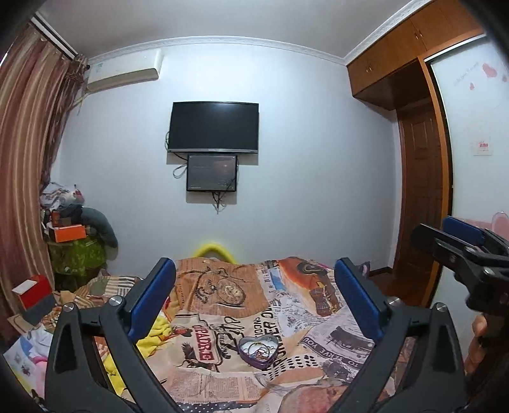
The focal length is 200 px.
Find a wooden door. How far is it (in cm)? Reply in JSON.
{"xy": [420, 197], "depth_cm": 153.2}
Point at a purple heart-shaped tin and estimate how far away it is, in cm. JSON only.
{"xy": [258, 351], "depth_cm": 37.4}
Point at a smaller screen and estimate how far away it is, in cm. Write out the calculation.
Location: (212, 173)
Edge pixels: (186, 173), (237, 174)
Apparent size = √((237 − 186)² + (174 − 173)²) = 51 px
True size ≈ 40.2 cm
Depth = focal length × true size / apparent size = 200 × 40.2 / 51 = 157.6 cm
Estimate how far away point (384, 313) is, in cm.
6.6
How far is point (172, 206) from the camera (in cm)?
151.3
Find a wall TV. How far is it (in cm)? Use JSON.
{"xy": [213, 127], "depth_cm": 145.1}
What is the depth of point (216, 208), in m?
1.577
